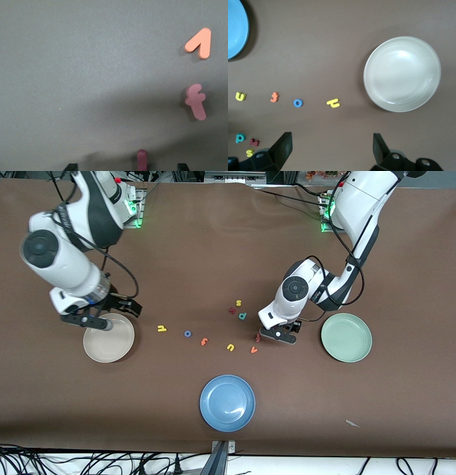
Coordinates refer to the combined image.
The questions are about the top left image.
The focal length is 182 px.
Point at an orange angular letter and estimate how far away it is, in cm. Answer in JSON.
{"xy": [199, 42], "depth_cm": 15.6}
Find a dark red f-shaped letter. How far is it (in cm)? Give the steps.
Pixel: (195, 101)
Edges: (194, 84), (195, 118)
Span in the image = sqrt((195 - 194)^2 + (118 - 84)^2) = 34 px
Real span ≈ 3.2 cm
Depth = focal length * real span / span in the image = 182 * 3.2 / 34 = 17.1 cm
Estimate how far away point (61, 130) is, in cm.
17.3
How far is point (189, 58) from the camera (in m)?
0.164
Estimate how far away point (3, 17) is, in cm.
16.2
